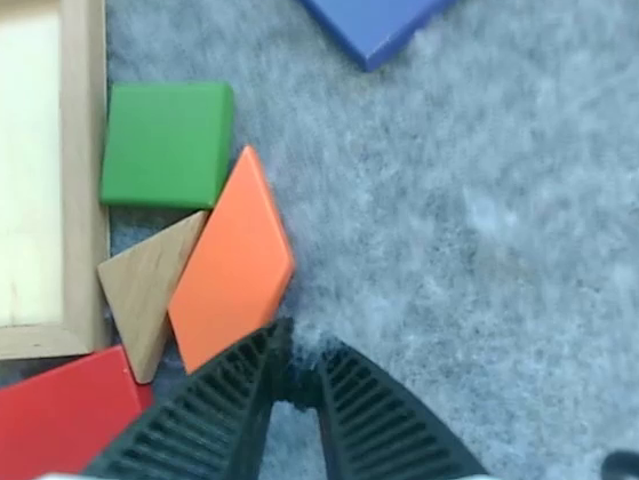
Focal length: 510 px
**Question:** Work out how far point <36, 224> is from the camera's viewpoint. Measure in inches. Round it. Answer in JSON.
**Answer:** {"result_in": 6}

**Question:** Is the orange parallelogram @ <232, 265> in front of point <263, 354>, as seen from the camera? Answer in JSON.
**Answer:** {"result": false}

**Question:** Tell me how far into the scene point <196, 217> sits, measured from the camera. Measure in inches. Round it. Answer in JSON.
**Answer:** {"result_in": 5}

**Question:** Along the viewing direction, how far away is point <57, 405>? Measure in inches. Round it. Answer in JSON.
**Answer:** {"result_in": 6}

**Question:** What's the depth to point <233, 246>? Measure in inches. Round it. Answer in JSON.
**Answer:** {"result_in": 5}

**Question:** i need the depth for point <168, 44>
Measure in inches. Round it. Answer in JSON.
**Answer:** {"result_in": 6}

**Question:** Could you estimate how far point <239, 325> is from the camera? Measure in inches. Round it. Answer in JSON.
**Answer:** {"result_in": 5}

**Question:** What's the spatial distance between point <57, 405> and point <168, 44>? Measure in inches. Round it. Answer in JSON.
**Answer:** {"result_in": 4}

